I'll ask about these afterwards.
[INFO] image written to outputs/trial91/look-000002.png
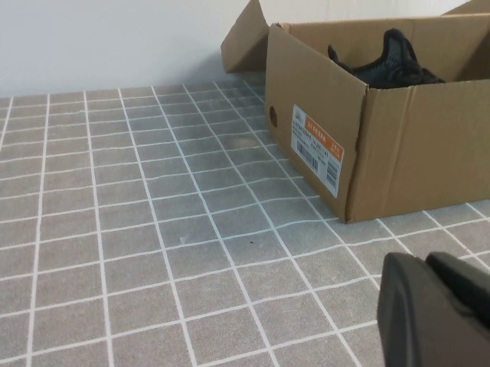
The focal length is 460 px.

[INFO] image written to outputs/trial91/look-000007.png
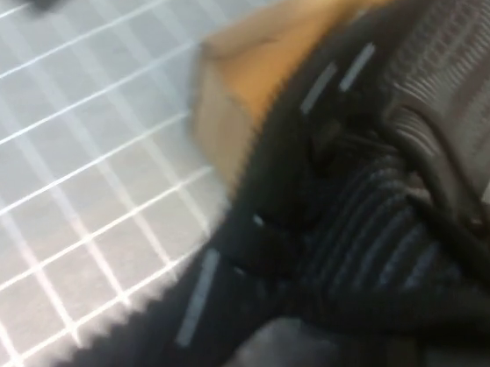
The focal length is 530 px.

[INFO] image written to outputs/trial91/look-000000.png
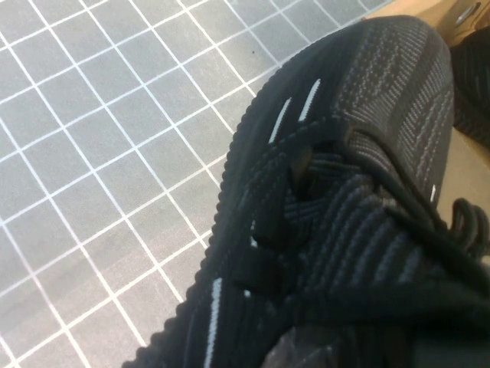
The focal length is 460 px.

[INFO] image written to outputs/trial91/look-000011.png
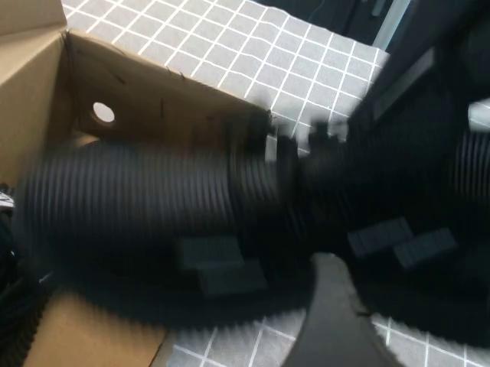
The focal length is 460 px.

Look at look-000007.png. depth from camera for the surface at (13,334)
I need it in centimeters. 34.8
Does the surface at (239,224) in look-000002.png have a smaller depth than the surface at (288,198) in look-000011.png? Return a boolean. false
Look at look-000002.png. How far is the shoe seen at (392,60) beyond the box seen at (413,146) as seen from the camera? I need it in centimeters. 12.1
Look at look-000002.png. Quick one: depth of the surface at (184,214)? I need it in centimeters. 42.2
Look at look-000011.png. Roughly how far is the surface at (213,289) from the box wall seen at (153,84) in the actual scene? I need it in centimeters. 29.8
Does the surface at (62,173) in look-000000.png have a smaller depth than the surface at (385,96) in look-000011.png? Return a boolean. false
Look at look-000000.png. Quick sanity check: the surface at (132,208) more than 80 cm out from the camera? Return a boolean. false
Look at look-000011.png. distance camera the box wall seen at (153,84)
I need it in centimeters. 43.5
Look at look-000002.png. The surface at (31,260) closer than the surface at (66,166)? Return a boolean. true
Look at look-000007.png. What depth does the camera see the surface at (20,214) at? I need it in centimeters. 37.2
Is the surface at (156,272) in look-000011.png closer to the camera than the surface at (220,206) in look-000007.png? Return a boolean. true
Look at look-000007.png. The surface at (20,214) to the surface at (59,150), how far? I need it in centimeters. 5.6
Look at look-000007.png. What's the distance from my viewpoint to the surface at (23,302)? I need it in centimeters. 35.5
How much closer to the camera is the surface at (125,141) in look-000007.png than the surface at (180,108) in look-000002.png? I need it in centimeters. 22.7
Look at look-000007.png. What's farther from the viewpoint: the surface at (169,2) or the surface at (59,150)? surface at (169,2)
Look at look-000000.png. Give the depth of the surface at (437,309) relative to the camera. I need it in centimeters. 8.6
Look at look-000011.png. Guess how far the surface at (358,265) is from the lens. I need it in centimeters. 18.9
